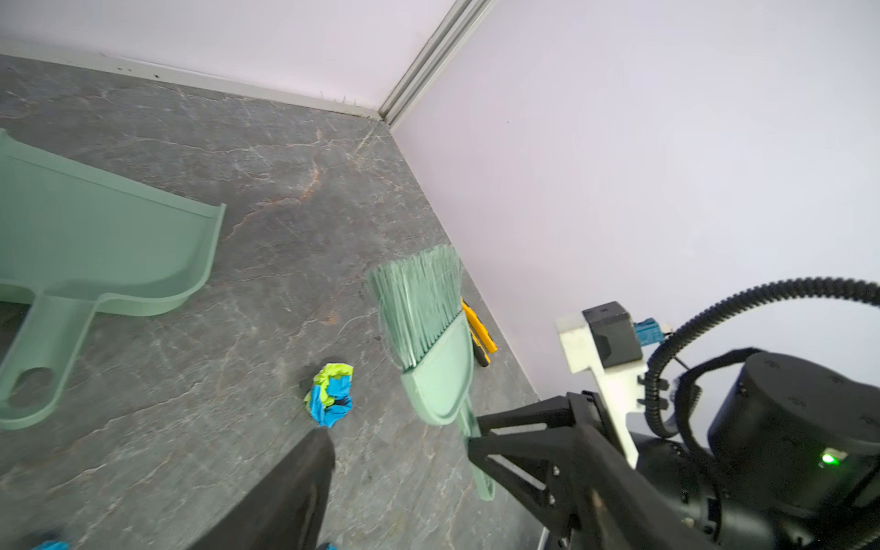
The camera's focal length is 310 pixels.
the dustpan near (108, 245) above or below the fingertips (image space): Above.
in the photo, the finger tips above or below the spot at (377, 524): Above.
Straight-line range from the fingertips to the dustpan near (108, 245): 12.7 inches.
